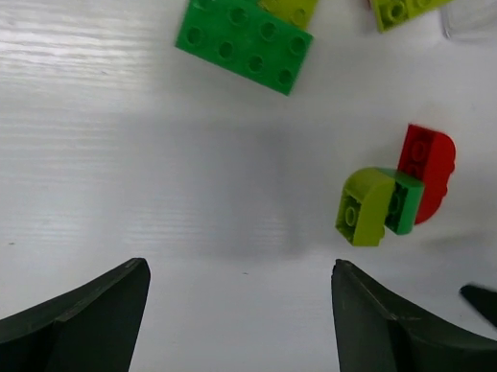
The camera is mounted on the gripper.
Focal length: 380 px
Input: Would light from a torch held at the green brick @ (225, 31) have to travel left or right across the picture to reach the yellow-green rounded plastic brick @ (368, 187)?
Output: Right
Input: Shifting the gripper to the camera's right: is that moving closer to the yellow-green rounded plastic brick @ (368, 187)?
Output: Yes
